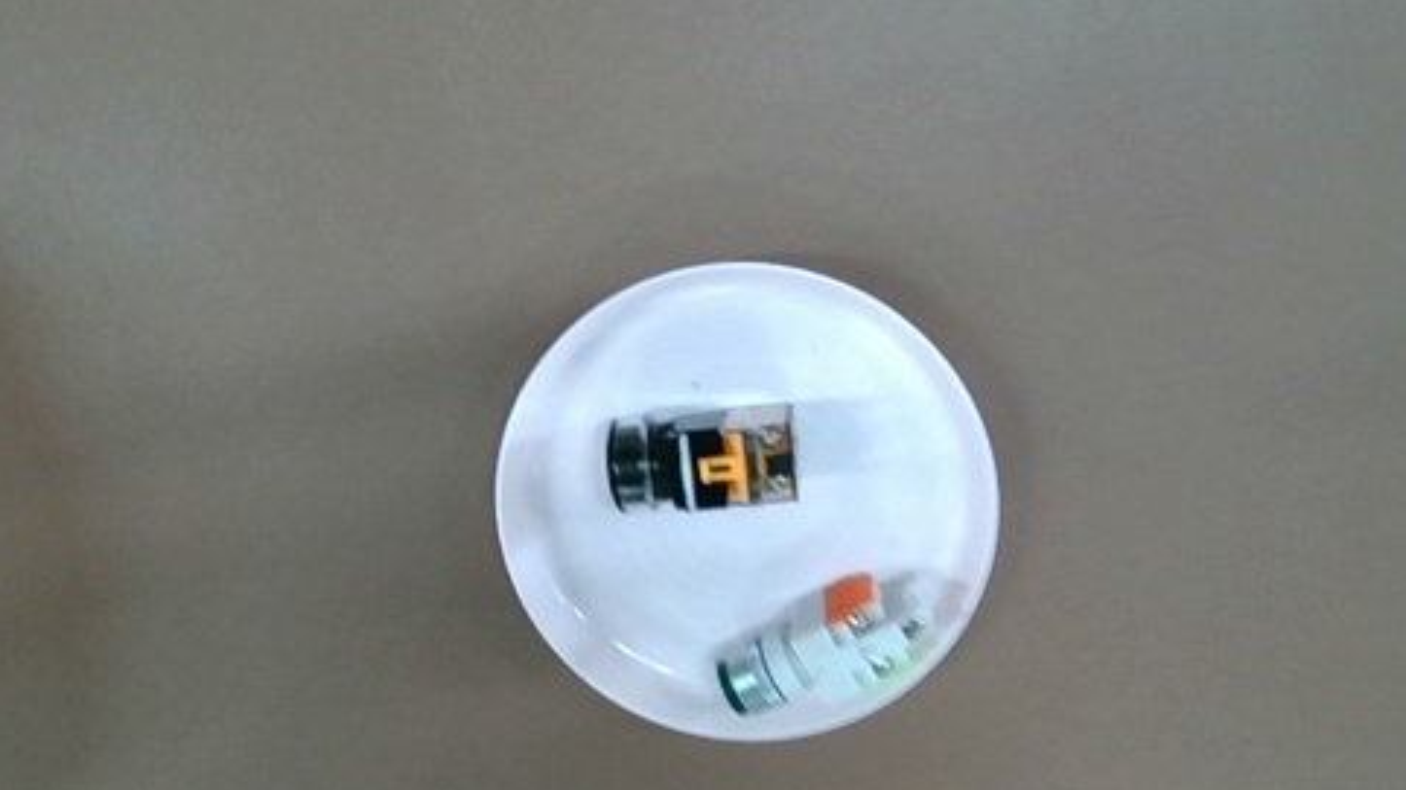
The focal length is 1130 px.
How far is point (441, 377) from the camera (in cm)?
42.6
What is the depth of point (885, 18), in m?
0.38
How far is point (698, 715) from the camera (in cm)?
44.0
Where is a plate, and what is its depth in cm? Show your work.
Position in the image: (649, 593)
Opposite edges: (497, 501), (996, 501)
Apparent span = 996 - 497 = 499 px
Physical span ≈ 18.4 cm
Distance from the camera = focal length · physical span / apparent span = 1130 · 18.4 / 499 = 41.7 cm
